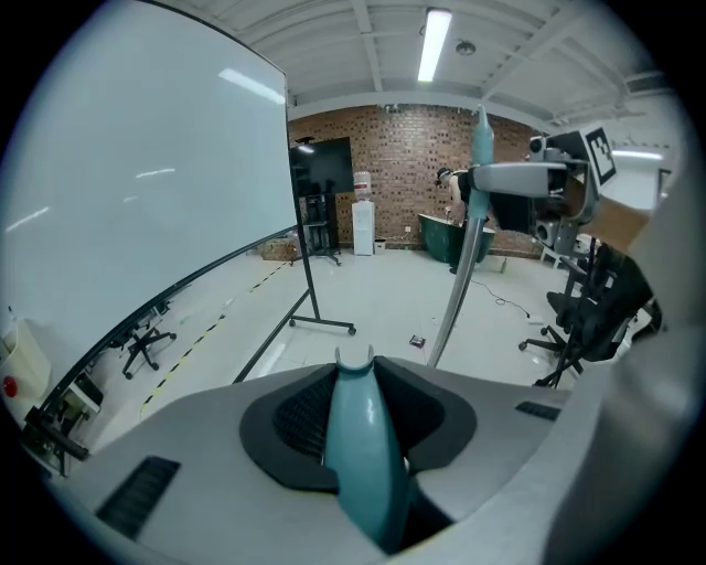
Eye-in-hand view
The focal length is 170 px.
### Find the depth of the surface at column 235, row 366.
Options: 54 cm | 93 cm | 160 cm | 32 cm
93 cm

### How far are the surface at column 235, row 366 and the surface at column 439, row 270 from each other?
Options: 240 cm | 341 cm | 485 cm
240 cm

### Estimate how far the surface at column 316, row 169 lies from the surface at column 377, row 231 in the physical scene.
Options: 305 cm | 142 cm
142 cm

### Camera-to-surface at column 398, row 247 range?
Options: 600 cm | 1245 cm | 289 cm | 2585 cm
289 cm

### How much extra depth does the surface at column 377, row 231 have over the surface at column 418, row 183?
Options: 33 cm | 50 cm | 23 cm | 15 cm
50 cm

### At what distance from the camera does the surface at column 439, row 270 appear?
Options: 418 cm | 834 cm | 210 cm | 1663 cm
210 cm

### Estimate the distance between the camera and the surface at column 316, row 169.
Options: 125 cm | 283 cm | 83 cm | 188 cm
188 cm

